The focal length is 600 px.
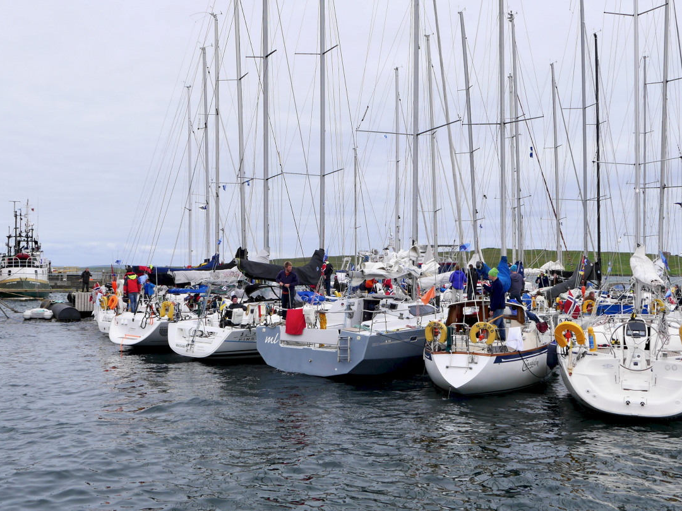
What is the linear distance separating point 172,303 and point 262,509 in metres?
15.5

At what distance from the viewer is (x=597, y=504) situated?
24.4ft

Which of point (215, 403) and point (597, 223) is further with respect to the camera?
point (597, 223)

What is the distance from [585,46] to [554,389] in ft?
69.9

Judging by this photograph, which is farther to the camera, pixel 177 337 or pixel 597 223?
pixel 597 223

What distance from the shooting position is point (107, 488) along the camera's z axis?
783cm

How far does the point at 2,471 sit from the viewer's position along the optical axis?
8393mm

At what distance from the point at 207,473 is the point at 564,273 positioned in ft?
85.7

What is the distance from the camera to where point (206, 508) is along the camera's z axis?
7236 mm

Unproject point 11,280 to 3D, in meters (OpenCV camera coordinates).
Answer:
(-30.20, 2.29, 54.31)

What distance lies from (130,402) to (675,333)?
12706 millimetres

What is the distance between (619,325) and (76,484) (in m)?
11.3

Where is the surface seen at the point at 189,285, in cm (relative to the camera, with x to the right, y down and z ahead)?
(-628, 124, 2468)

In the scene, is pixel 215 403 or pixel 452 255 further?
pixel 452 255

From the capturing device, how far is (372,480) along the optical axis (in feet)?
26.8

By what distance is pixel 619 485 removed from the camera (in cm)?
802

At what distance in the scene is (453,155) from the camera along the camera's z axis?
21.0 meters

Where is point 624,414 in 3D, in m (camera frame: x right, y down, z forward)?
(5.01, 2.81, 10.75)

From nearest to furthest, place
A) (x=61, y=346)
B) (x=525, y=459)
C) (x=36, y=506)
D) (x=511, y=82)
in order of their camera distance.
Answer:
(x=36, y=506) → (x=525, y=459) → (x=61, y=346) → (x=511, y=82)

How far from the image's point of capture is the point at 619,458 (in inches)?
357

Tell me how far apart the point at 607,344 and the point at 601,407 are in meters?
2.61

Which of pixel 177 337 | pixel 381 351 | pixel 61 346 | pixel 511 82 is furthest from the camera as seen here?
pixel 511 82

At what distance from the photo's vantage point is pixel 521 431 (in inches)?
418
